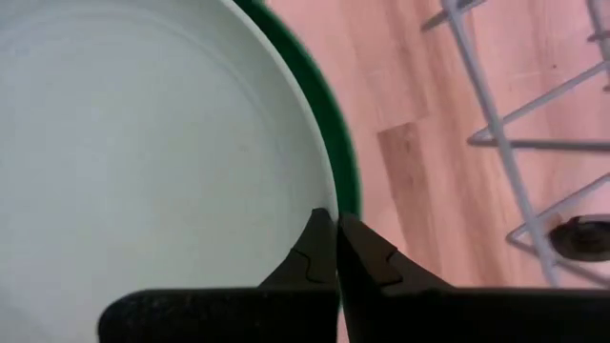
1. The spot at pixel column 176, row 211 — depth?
Approximately 14.0cm.
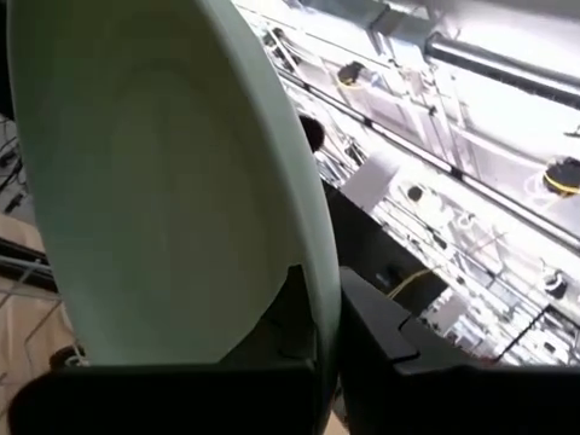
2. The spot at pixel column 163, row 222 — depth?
Approximately 15.7cm.
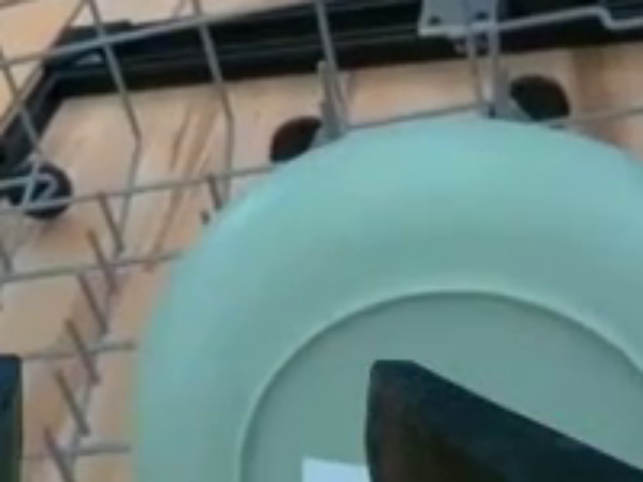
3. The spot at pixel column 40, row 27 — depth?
Approximately 93.7cm.
